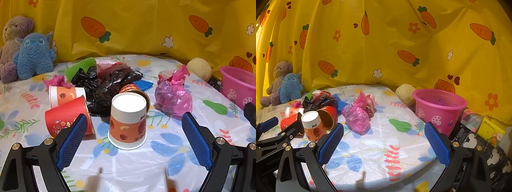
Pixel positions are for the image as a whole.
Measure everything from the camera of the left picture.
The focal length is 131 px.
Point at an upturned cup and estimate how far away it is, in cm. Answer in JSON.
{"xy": [127, 120], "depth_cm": 18.3}
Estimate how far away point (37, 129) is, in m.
0.204
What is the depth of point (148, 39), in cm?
56.5
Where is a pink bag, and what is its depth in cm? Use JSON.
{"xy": [172, 97], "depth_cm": 27.0}
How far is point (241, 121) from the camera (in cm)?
25.2
